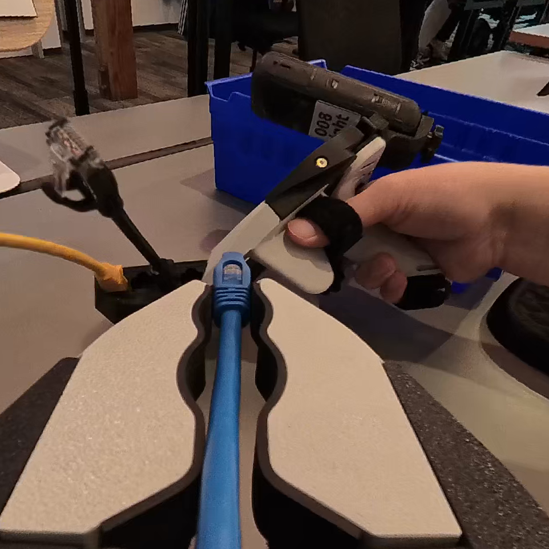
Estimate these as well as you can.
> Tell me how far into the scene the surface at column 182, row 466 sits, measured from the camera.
The surface at column 182, row 466 lies at roughly 69 mm from the camera.
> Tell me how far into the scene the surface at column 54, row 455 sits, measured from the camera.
The surface at column 54, row 455 lies at roughly 68 mm from the camera.
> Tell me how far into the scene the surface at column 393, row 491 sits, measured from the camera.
The surface at column 393, row 491 lies at roughly 69 mm from the camera.
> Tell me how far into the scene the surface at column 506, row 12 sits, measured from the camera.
The surface at column 506, row 12 lies at roughly 5052 mm from the camera.
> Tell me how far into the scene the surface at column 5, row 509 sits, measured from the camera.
The surface at column 5, row 509 lies at roughly 60 mm from the camera.
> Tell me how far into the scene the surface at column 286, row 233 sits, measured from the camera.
The surface at column 286, row 233 lies at roughly 262 mm from the camera.
